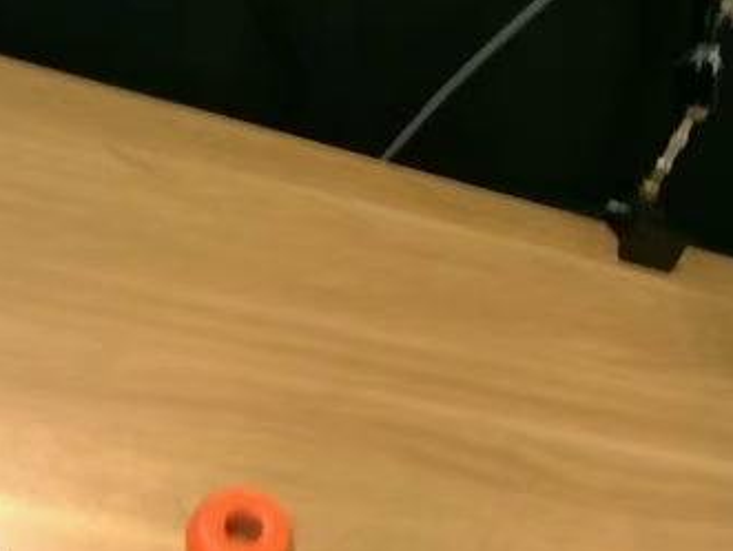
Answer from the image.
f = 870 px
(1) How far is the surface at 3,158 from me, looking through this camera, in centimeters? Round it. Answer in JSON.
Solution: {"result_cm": 53}
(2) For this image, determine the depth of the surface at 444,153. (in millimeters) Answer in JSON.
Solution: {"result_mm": 867}
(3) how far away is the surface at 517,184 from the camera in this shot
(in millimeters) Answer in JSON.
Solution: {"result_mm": 888}
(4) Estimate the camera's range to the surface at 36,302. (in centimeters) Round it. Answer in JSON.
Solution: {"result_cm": 45}
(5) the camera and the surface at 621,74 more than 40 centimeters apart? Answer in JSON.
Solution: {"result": true}
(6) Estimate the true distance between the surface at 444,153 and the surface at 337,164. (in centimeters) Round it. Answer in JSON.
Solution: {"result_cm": 25}
